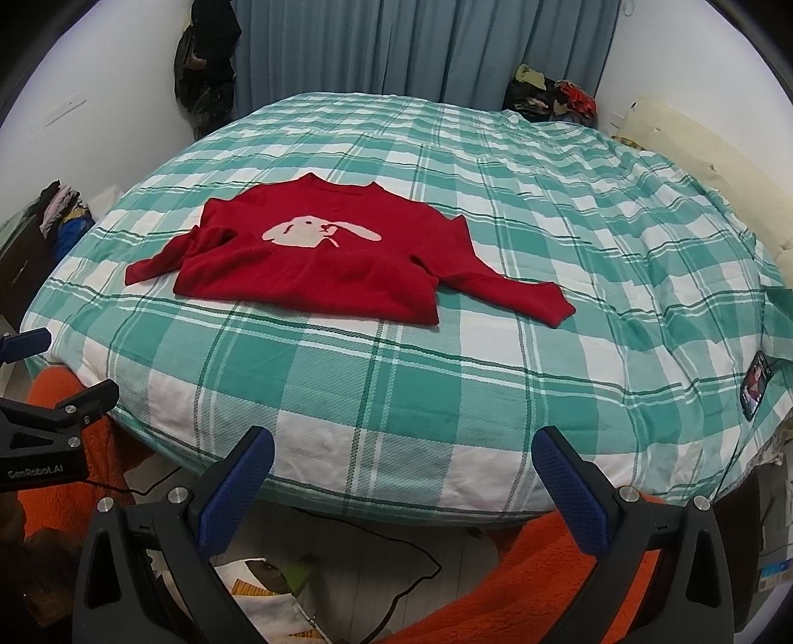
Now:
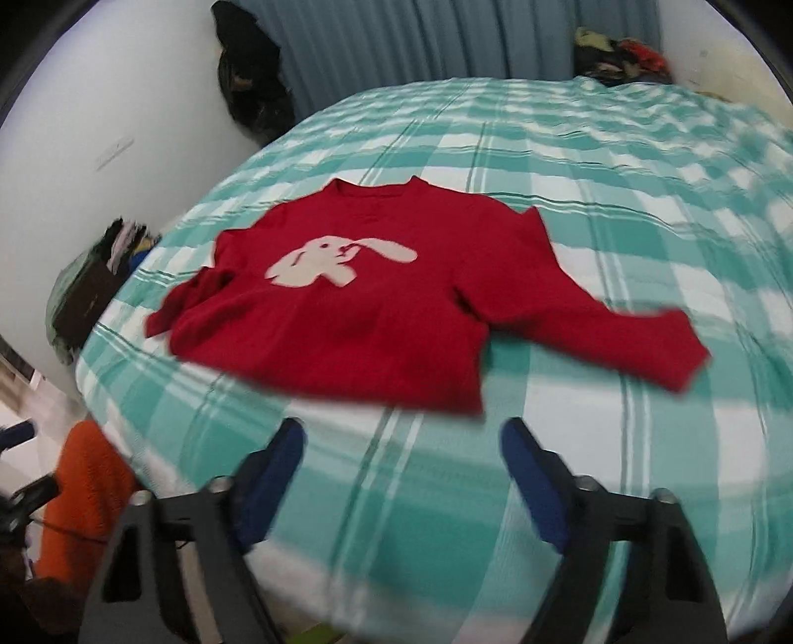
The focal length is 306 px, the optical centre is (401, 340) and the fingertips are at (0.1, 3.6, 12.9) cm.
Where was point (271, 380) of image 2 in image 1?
[294, 304]
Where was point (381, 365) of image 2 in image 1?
[377, 295]
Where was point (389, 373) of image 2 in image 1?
[383, 300]
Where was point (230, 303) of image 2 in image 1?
[245, 251]
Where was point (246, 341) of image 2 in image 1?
[267, 278]
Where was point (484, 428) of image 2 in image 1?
[439, 334]
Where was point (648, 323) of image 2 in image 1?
[532, 289]
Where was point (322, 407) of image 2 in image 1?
[339, 319]
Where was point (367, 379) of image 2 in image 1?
[368, 303]
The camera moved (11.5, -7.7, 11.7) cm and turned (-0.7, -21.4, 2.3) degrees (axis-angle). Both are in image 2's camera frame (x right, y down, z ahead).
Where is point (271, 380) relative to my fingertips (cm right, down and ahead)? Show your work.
Same point in image 1: (294, 304)
Lens distortion: small
Corrected for the turn = (294, 304) rotated by (0.7, 21.4, -2.3) degrees = (411, 304)
Disparity in x = 411 - 271 = 140 px
Pixels from centre = 411 - 401 = 10 px
Depth = (focal length * move right - pixels from centre * move ahead) / disparity = (306 * 11.5 - 10 * 11.7) / 140 = (3519 - 117) / 140 = 3402 / 140 = 24.3 cm
Right of the camera: about -11.1 cm
Down from the camera: about 3.4 cm
From the fingertips = (right, down, depth) - fingertips = (-11.1, 3.4, 24.3) - (0.1, 3.6, 12.9) = (-11.2, -0.2, 11.4) cm
Would the fingertips close on that exact spot? no
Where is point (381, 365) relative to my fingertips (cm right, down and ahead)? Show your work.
Same point in image 1: (377, 295)
Lens distortion: small
Corrected for the turn = (377, 295) rotated by (0.7, 21.4, -2.3) degrees = (492, 288)
Disparity in x = 492 - 381 = 111 px
Pixels from centre = 492 - 401 = 91 px
Depth = (focal length * move right - pixels from centre * move ahead) / disparity = (306 * 11.5 - 91 * 11.7) / 111 = (3519 - 1064.7) / 111 = 2454.3 / 111 = 22.1 cm
Right of the camera = (x - centre x) * depth / focal length = (381 - 401) * 22.1 / 306 = -1.4 cm
Down from the camera = (y - centre y) * depth / focal length = (365 - 340) * 22.1 / 306 = 1.8 cm
From the fingertips = (right, down, depth) - fingertips = (-1.4, 1.8, 22.1) - (0.1, 3.6, 12.9) = (-1.5, -1.8, 9.2) cm
Would the fingertips close on that exact spot? no
